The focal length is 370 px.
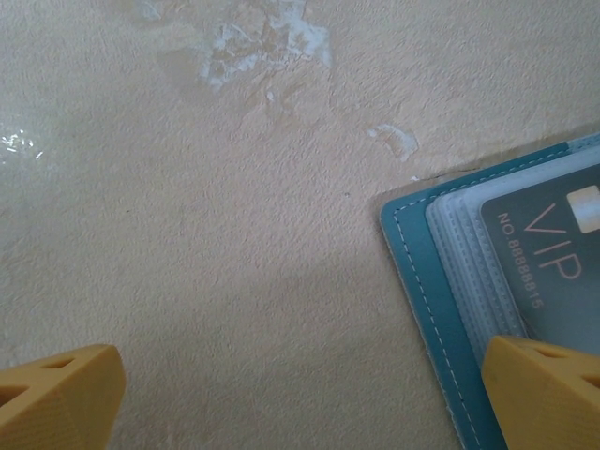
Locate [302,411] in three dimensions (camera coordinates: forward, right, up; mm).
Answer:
(101, 2, -52)

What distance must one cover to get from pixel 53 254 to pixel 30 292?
0.042ft

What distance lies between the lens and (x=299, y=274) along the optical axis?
106mm

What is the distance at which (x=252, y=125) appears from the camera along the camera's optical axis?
0.112 m

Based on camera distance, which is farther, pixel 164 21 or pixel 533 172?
pixel 164 21

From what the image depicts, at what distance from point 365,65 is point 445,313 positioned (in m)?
0.078

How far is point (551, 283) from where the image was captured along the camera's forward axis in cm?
9.2

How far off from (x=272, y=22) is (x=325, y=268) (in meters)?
0.080

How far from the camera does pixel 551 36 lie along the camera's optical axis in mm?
114

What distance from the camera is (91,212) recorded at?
11.0 cm

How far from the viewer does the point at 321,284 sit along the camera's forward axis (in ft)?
0.346

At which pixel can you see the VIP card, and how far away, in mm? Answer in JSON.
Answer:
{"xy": [553, 254], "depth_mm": 93}

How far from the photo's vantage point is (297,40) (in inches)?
4.55

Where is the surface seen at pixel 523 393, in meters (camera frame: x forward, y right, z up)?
(0.079, 0.050, -0.037)

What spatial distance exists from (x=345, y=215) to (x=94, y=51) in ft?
0.316

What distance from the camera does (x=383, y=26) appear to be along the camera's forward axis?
116mm
